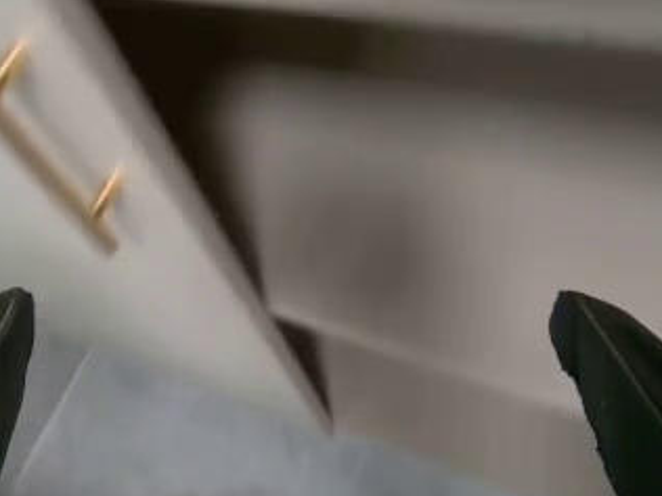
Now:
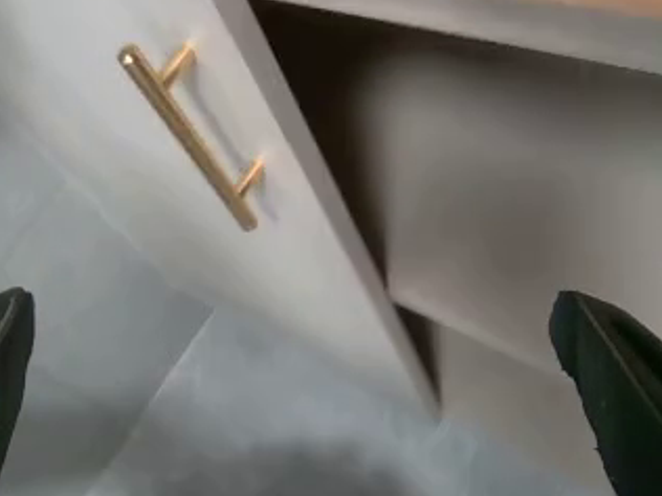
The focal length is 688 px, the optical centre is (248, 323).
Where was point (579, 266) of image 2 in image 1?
[450, 262]
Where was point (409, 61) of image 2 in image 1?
[257, 74]
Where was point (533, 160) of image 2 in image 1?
[392, 162]
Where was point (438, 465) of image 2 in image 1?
[335, 483]
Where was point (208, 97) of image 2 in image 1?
[47, 103]
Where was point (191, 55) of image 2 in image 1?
[23, 56]
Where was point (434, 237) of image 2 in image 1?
[306, 248]
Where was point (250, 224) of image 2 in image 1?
[110, 249]
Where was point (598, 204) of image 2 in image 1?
[459, 199]
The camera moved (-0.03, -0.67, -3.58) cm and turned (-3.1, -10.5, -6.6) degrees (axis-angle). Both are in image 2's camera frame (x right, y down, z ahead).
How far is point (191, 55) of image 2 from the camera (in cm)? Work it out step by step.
Match in image 1: (23, 56)
Lens distortion: small
Without the rotation = (23, 56) rotated by (3.1, 10.5, 6.6) degrees = (186, 7)
Parallax in y = 7 - 55 = -48 px
Pixels from centre = 7 - 323 = -316 px
Depth = (focal length * move down - pixels from centre * move ahead) / parallax = (688 * (-0.67) - (-316) * (-3.58)) / (-48) = (-460.96 - 1131.28) / (-48) = -1592.24 / (-48) = 33.2 cm
